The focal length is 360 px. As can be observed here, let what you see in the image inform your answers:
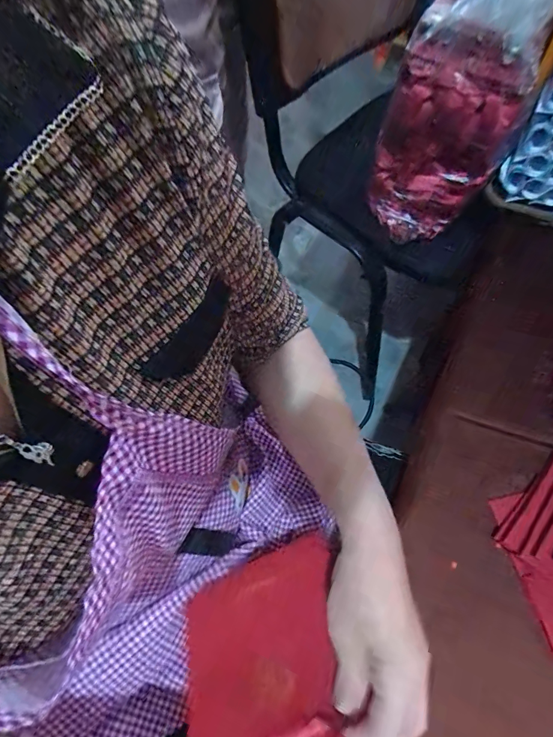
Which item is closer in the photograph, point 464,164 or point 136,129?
point 136,129

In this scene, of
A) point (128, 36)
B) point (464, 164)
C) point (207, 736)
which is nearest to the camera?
point (128, 36)

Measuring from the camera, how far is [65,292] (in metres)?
0.172

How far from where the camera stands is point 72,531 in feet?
0.721

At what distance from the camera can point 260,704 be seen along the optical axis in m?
0.249

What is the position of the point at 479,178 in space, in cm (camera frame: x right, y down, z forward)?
(28.5, -26.2, 51.1)

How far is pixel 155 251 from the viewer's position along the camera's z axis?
19.3cm

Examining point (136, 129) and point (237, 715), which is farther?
point (237, 715)

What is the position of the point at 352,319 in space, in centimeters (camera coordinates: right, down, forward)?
(15.8, -9.6, 74.1)

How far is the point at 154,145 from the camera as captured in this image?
177 mm

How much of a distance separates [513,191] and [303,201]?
361mm

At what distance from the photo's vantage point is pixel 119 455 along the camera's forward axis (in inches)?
8.34

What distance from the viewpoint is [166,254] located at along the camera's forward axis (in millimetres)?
196

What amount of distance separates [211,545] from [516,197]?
59.1cm

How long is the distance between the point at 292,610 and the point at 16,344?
0.281 metres

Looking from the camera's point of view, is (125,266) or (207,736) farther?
(207,736)

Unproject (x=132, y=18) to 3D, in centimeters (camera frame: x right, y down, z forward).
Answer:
(-5.9, -14.4, 16.4)

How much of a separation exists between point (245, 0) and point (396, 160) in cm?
33.2

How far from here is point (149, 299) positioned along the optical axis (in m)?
0.204

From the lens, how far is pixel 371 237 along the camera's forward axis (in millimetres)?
635

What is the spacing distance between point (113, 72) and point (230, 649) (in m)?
0.376

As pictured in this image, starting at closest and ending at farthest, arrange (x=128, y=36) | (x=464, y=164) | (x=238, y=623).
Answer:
(x=128, y=36) → (x=238, y=623) → (x=464, y=164)

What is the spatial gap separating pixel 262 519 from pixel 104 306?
0.981ft
